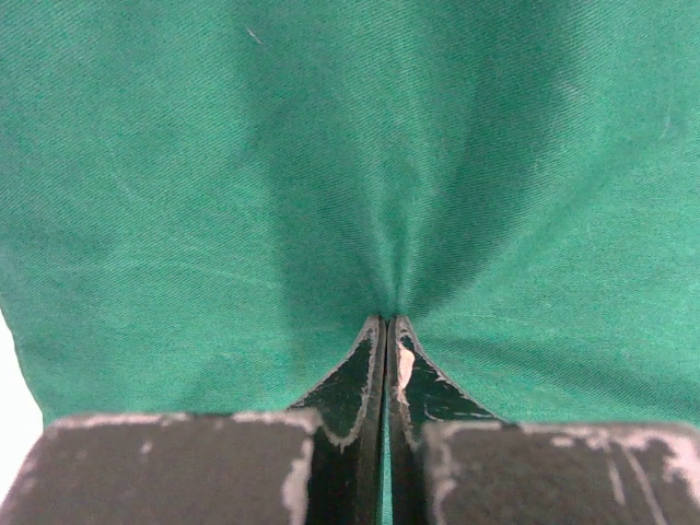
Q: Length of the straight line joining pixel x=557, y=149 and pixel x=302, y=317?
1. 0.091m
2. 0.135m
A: 1.
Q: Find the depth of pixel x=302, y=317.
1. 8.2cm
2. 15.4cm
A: 2.
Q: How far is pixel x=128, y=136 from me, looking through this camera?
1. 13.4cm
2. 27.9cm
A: 1.
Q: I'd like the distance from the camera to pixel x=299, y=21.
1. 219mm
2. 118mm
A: 2.
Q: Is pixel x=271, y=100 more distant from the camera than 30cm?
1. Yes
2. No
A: 2.
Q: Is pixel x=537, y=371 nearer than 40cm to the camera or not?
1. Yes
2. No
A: 1.
